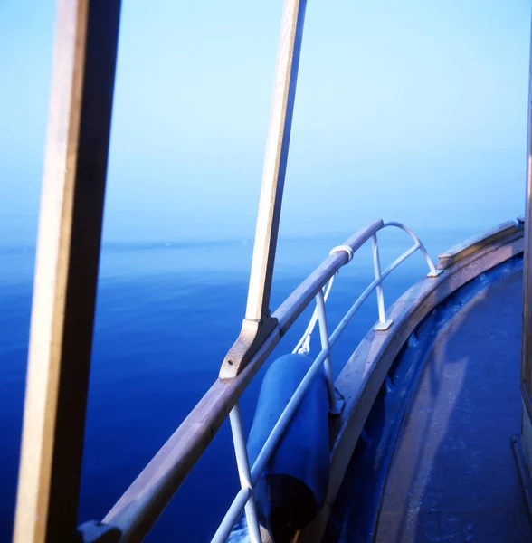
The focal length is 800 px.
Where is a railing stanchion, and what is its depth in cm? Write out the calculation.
Location: (326, 347)
Opposite edges: (319, 290), (333, 410)
Size in the image = sqrt((333 - 319)^2 + (410 - 290)^2) = 121 px
Physical size: about 38.2 cm
Distance from the camera = focal length * physical size / size in the image = 800 * 38.2 / 121 = 252.6 cm
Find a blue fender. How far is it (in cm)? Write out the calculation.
Location: (295, 449)
Opposite edges: (288, 539), (295, 355)
Size in the image = sqrt((295 - 288)^2 + (539 - 355)^2) = 184 px
Physical size: about 52.5 cm
Distance from the camera = focal length * physical size / size in the image = 800 * 52.5 / 184 = 228.3 cm
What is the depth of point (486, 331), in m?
3.752
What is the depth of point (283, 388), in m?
2.539
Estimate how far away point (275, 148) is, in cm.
197.2
